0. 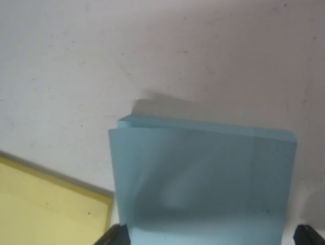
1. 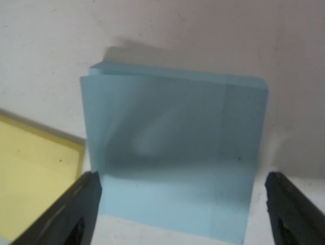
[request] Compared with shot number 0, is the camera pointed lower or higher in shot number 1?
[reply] lower
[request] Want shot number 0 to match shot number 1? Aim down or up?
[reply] down
